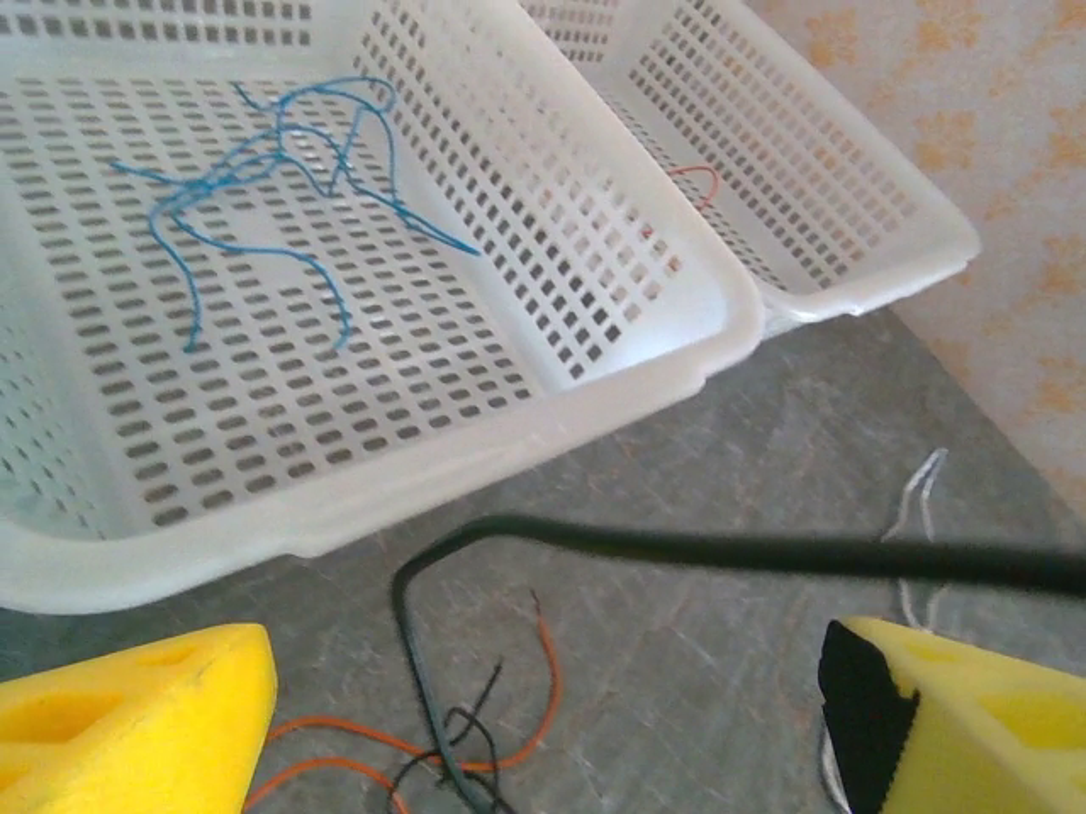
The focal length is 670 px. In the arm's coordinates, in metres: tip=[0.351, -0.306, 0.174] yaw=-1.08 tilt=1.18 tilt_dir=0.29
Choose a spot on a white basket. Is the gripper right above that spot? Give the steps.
White basket: at (167, 467)
Going straight down, the gripper lands at: (330, 810)
Offset right in the image ≈ -0.080 m
Offset up in the image ≈ 0.102 m
Image right, in the arm's axes = (cos(yaw), sin(yaw)) = (cos(-1.08), sin(-1.08)) = (0.471, -0.882)
Image up, in the arm's axes = (-sin(yaw), cos(yaw)) = (0.882, 0.471)
Move = offset right × image right + offset up × image up = -0.080 × (0.471, -0.882) + 0.102 × (0.882, 0.471) = (0.052, 0.119) m
New position = tip + move = (0.351, -0.306) + (0.052, 0.119) = (0.403, -0.187) m
Distance to move = √(0.052² + 0.119²) = 0.130 m
Lined up (within 0.02 m)? 0.130 ≥ 0.02, so no
